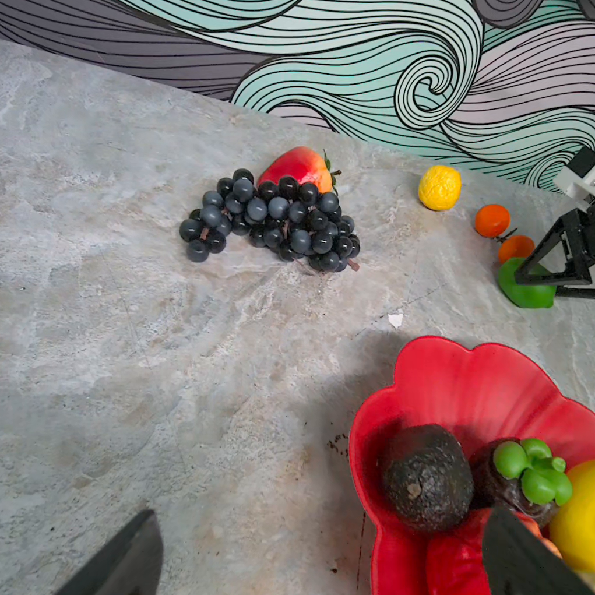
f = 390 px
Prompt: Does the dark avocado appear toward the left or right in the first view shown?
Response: right

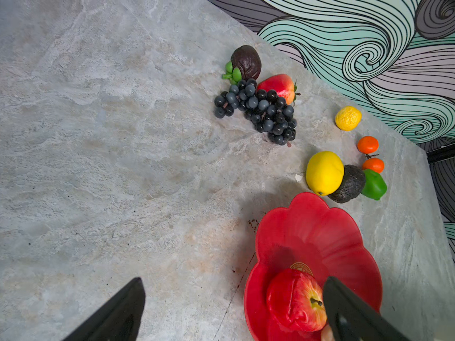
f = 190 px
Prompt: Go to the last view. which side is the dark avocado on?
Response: right

